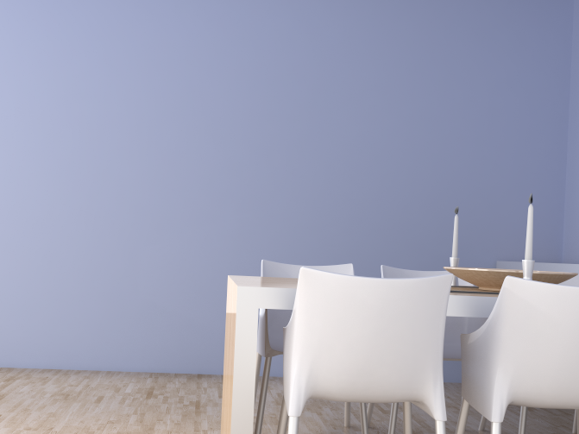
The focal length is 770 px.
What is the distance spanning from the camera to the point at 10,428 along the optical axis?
10.8 feet

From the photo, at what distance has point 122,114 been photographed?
503cm

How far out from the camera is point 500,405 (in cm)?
223

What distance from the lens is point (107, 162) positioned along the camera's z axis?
500 centimetres

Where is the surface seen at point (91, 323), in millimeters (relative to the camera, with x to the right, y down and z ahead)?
(-1294, 694, 4943)

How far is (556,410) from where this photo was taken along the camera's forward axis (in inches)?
173

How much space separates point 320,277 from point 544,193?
3612mm

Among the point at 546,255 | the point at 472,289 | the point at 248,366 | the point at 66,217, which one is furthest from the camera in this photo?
the point at 546,255

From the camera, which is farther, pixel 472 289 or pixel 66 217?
pixel 66 217

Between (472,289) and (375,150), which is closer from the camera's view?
(472,289)

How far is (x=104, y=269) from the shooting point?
16.3 ft

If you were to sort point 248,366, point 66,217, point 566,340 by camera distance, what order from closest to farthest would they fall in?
point 566,340 → point 248,366 → point 66,217

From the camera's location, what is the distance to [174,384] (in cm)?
458

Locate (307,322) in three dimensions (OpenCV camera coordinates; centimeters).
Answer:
(5, 30, 215)

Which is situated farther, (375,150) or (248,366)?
(375,150)

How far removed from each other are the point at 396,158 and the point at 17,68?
256 centimetres

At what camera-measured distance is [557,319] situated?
7.16ft

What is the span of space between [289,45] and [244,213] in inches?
45.8

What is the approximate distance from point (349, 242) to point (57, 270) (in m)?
1.93

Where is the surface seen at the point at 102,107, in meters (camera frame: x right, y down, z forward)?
(-1.23, -0.72, 5.01)

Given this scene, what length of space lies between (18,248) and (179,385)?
1409 mm

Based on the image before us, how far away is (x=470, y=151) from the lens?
5.27 metres

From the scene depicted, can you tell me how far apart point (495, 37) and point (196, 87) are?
2.07 meters
